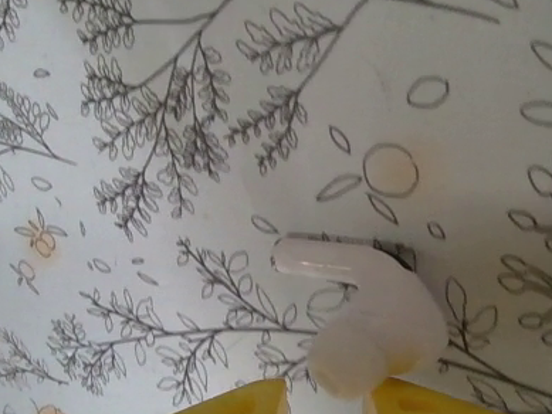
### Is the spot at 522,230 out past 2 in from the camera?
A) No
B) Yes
B

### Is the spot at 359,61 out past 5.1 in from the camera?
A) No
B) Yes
A

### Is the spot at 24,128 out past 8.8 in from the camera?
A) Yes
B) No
B

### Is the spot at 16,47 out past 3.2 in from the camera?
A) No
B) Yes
B

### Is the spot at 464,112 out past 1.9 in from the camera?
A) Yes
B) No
A

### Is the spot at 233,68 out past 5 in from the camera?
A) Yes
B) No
B

